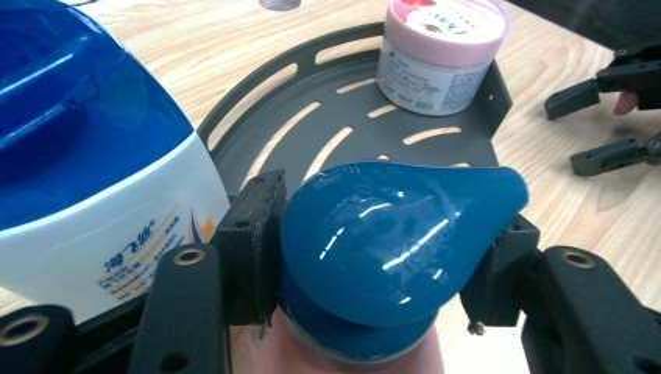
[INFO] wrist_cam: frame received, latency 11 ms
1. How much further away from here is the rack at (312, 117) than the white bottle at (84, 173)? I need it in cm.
22.3 cm
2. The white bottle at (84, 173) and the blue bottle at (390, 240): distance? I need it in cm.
5.8 cm
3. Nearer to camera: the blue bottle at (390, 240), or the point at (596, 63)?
The blue bottle at (390, 240)
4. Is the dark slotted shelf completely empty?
No
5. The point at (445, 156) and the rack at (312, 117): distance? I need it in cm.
11.3 cm
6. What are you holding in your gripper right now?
A bottle with a glossy blue top
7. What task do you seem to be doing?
Placing toiletries on a corner shelf
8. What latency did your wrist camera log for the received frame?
The logged latency was 11 ms.
